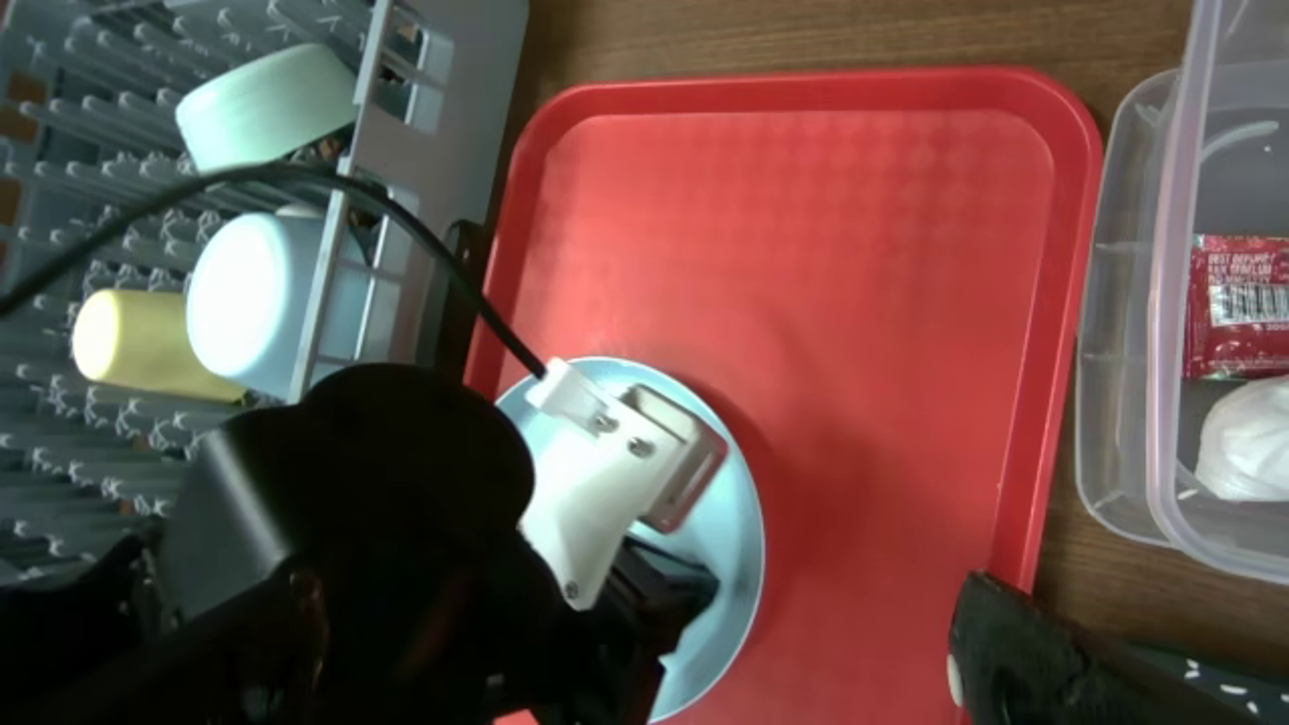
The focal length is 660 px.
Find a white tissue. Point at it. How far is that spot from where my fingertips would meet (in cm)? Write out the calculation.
Where the fingertips would meet: pixel (637, 599), depth ≈ 9.5 cm
White tissue: pixel (1241, 472), depth ≈ 21.7 cm
Forward = object depth - fingertip depth = 21.7 - 9.5 = 12.2 cm
Right of the fingertips ≈ 20.3 cm
Down from the fingertips ≈ 0.3 cm
Distance = sqrt(forward^2 + right^2 + down^2) = sqrt(12.2^2 + 20.3^2 + 0.3^2) = 23.7 cm
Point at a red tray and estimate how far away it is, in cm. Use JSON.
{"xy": [798, 238], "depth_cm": 32.6}
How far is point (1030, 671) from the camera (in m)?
0.076
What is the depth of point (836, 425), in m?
0.306
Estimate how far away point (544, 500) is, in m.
0.226
